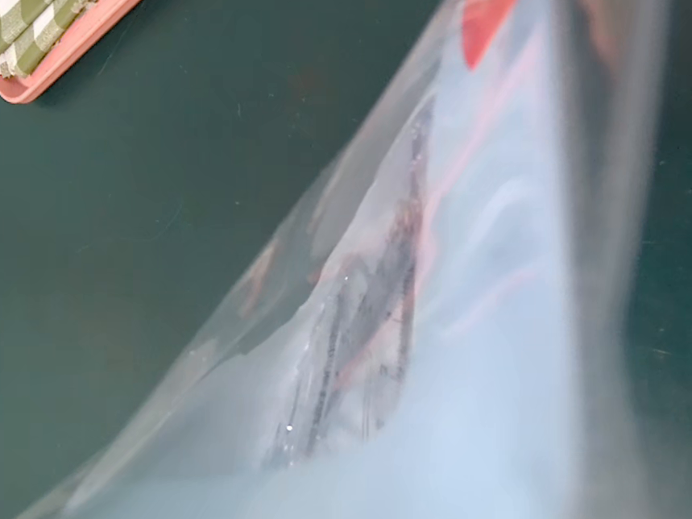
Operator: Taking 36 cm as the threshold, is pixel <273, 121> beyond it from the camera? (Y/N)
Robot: N
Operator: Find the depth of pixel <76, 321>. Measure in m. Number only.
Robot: 0.364
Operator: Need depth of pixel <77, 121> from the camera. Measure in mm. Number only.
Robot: 367
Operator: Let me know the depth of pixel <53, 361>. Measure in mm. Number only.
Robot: 377
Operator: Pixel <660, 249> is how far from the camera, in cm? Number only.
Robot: 19.0
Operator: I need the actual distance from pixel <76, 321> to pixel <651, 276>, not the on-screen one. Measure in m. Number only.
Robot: 0.338
